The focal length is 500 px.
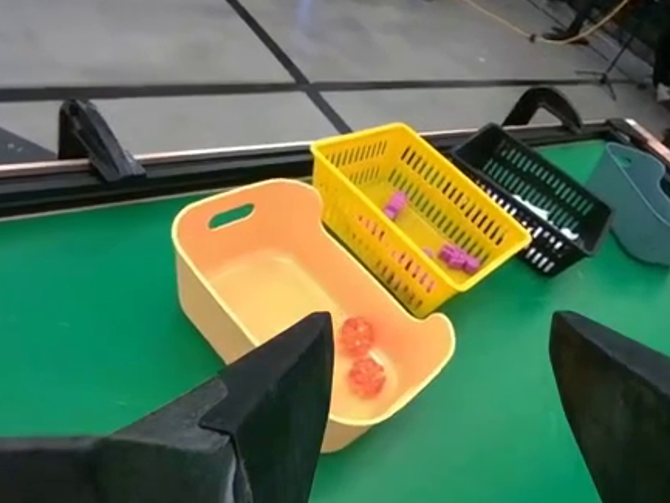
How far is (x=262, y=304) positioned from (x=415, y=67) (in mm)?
2655

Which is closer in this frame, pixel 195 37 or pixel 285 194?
pixel 285 194

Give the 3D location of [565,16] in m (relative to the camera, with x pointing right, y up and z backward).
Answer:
(2.191, 2.242, -4.497)

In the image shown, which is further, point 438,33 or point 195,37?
point 438,33

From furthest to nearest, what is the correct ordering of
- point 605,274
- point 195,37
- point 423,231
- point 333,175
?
point 195,37 → point 605,274 → point 423,231 → point 333,175

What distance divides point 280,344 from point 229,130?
1.791 meters

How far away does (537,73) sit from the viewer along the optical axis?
11.068ft

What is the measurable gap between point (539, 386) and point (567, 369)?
0.951 ft

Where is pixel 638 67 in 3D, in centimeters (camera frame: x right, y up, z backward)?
(271.7, 165.6, -416.2)

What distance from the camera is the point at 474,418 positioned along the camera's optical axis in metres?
0.315

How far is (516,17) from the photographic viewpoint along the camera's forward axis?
4.041 metres

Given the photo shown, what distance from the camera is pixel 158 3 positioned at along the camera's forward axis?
7.262ft

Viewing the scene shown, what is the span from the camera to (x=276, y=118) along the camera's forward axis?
1.931m

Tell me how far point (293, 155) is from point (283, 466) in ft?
1.175

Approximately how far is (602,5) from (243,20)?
11.009ft

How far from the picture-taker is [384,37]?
283.2 centimetres

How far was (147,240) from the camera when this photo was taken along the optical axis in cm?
33.0

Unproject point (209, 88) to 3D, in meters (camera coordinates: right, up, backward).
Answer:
(-0.455, 0.601, -1.913)

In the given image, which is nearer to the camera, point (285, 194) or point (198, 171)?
point (285, 194)

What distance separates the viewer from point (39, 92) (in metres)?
1.610

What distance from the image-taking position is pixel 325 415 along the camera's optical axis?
0.314 ft

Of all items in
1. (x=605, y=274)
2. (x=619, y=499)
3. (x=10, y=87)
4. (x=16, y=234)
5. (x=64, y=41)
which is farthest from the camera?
(x=64, y=41)

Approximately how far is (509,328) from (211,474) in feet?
1.196
